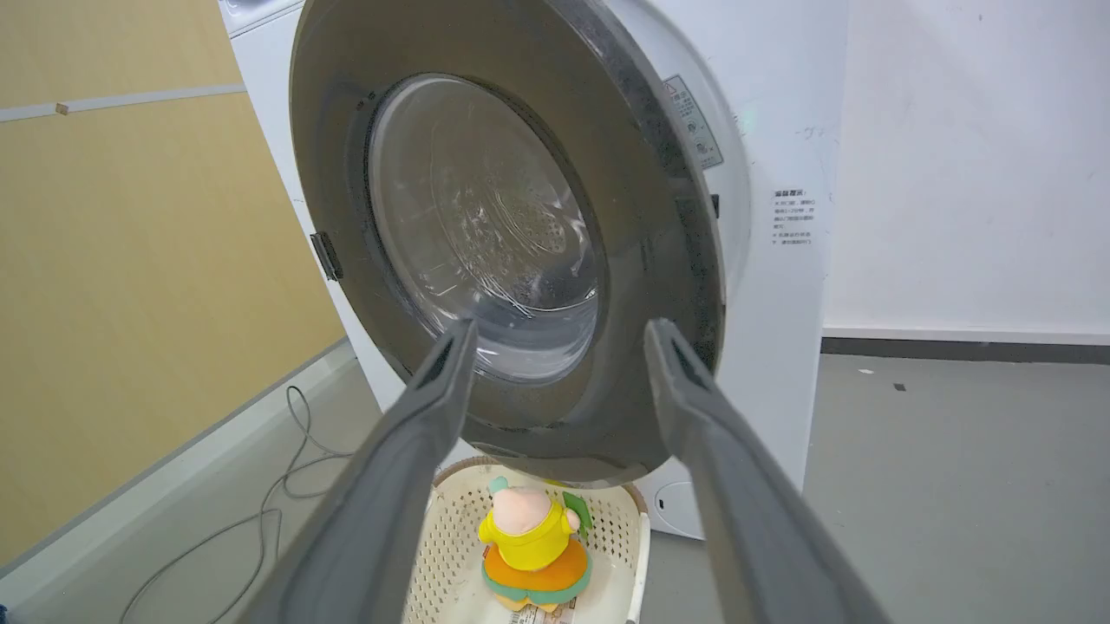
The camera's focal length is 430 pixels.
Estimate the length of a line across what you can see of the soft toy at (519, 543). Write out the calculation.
Real span ≈ 14.0 cm
Edge pixels: (484, 542), (583, 547)
Span in the image = √((583 − 484)² + (547 − 542)²) = 99 px
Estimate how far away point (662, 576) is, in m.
0.568
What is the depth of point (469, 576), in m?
0.609
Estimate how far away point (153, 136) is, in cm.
82.8
